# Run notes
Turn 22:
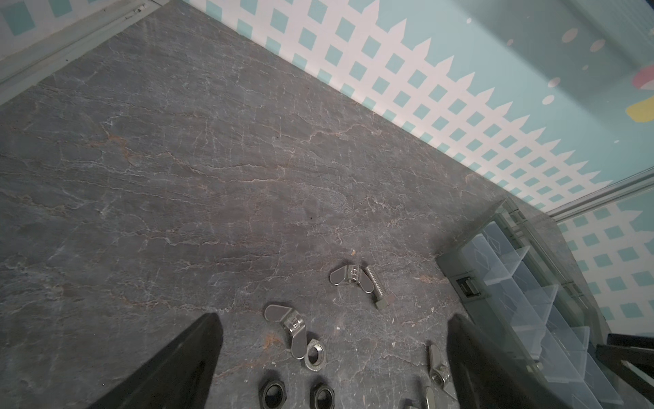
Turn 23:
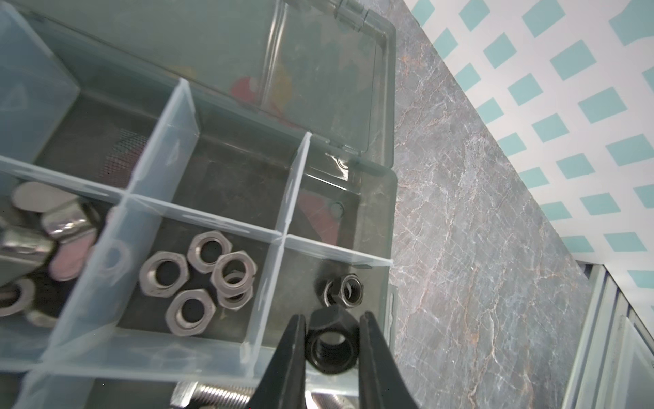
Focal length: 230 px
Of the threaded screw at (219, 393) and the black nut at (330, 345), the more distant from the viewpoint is the threaded screw.
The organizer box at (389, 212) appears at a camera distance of 167 millimeters.
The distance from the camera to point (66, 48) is 122 millimeters.
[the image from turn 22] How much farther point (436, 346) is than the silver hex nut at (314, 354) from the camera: 65 millimeters.
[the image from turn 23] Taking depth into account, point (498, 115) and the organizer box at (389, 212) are 308 millimeters apart.
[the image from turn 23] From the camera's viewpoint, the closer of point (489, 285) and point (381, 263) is point (381, 263).
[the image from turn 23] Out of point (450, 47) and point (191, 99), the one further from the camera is point (450, 47).
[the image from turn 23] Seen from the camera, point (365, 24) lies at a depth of 272 millimeters.
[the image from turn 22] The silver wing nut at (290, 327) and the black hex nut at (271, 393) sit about 49 millimeters from each other.
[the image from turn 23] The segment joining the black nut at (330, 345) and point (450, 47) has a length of 420 millimeters.
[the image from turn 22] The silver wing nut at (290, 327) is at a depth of 222 millimeters.
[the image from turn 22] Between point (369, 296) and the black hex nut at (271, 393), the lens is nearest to the black hex nut at (271, 393).
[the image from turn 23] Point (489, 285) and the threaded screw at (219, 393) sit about 267 millimeters from each other.
